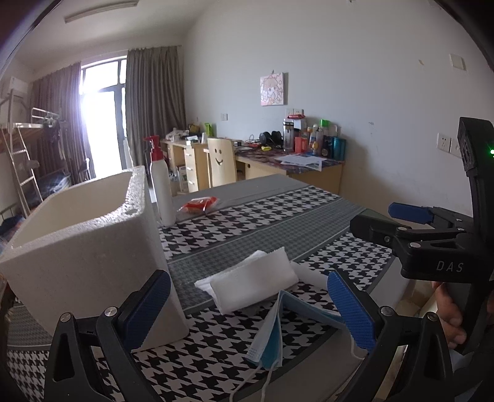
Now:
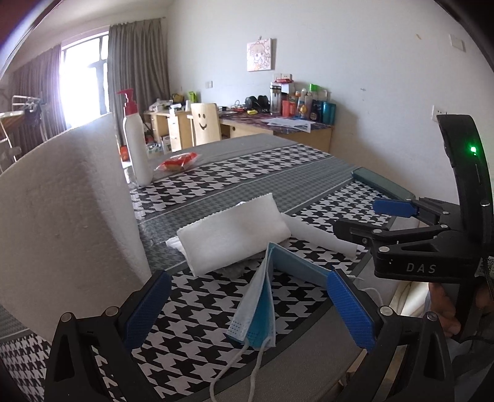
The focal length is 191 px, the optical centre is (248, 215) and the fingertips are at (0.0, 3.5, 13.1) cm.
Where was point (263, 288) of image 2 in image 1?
[275, 323]
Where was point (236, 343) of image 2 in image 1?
[251, 364]
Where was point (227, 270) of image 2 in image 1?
[246, 309]
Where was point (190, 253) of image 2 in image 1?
[219, 297]
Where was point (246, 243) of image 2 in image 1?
[262, 288]
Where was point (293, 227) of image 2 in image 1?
[301, 273]
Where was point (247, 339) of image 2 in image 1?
[261, 362]
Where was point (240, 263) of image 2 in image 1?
[257, 304]
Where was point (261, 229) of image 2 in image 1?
[275, 277]
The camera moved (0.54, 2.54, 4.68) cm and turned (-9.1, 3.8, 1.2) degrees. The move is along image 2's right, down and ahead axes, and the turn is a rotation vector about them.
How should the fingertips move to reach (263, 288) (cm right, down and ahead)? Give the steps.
Same point in image 1: (275, 323)
Lens distortion: too large to triangulate
Depth ≈ 13.4 cm
Right of the camera ≈ 1.1 cm
Down from the camera ≈ 5.4 cm
Offset = (right, down, depth) - fingertips = (1.1, 5.4, 13.4) - (0.0, 3.5, 13.1) = (1.1, 1.9, 0.3) cm
Would closing now pinch that exact spot? no
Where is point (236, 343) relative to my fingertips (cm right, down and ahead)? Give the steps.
Same point in image 1: (251, 364)
Lens distortion: too large to triangulate
Depth ≈ 12.9 cm
Right of the camera ≈ -1.0 cm
Down from the camera ≈ 10.3 cm
Offset = (right, down, depth) - fingertips = (-1.0, 10.3, 12.9) - (0.0, 3.5, 13.1) = (-1.0, 6.8, -0.2) cm
Would closing now pinch that exact spot? no
